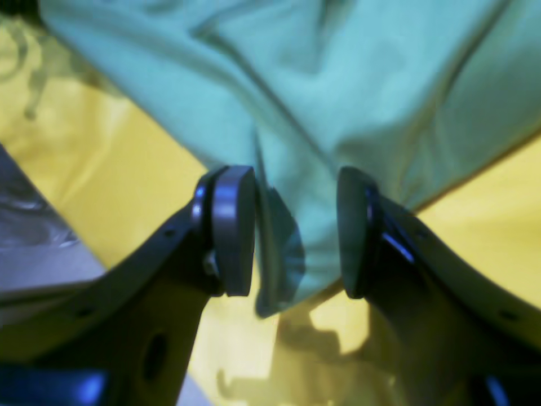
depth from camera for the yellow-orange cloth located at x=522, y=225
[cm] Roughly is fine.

approx. 15 centimetres

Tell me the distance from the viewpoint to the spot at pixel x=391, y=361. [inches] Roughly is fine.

approx. 6 inches

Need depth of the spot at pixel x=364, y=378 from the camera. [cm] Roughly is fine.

approx. 17 centimetres

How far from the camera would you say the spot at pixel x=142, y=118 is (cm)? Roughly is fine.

approx. 24 centimetres

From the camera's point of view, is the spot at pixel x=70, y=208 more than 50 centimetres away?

no

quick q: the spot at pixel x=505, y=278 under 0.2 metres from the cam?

yes

